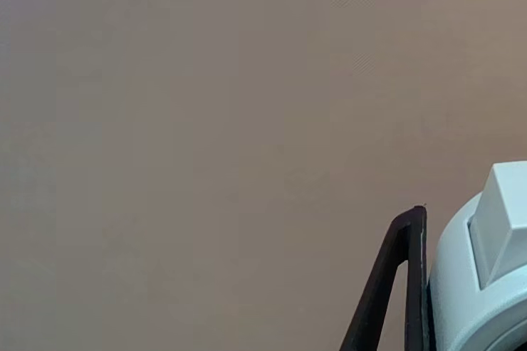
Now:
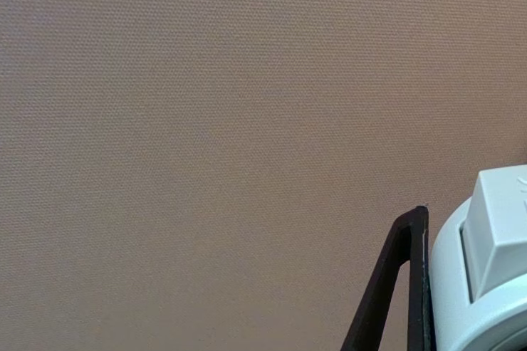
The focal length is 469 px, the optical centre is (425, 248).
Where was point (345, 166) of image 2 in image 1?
[376, 151]
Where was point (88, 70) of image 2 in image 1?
out of view
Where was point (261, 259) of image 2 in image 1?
[257, 218]
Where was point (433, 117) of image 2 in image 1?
[474, 131]
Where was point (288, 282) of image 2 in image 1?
[273, 249]
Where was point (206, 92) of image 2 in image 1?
[273, 29]
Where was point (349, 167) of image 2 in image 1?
[380, 153]
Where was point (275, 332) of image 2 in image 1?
[238, 298]
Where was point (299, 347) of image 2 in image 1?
[257, 319]
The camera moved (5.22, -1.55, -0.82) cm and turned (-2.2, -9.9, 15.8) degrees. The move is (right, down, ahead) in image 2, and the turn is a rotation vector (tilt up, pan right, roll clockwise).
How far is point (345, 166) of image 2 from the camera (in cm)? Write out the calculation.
In image 1: (376, 151)
Lens distortion: small
Corrected for the turn = (376, 151) rotated by (2.2, 9.9, -15.8) degrees = (429, 139)
Shift in x = 429 − 345 = 84 px
Pixels from centre = 429 − 425 = 4 px
Depth = (focal length × move right − pixels from centre × move ahead) / shift = (469 × 5.22 − 4 × (-0.82)) / 84 = (2448.18 − (-3.28)) / 84 = 2451.46 / 84 = 29.2 cm
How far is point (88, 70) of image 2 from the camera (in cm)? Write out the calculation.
In image 1: out of view, so can't triangulate
Estimated depth ≈ 22.3 cm
